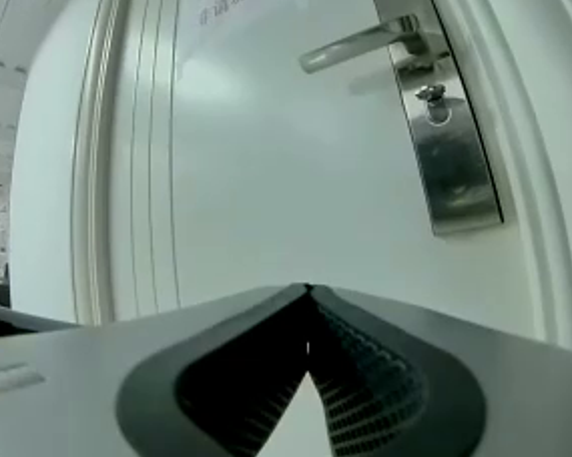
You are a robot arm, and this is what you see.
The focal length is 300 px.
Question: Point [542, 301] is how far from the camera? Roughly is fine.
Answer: approx. 226 mm

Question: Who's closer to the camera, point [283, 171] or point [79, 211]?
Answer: point [283, 171]

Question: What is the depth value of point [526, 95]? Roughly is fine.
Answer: approx. 197 mm

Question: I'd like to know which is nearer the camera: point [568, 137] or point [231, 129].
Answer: point [568, 137]

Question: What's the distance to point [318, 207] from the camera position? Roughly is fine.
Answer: approx. 378 mm

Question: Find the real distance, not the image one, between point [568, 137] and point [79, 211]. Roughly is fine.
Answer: approx. 955 mm

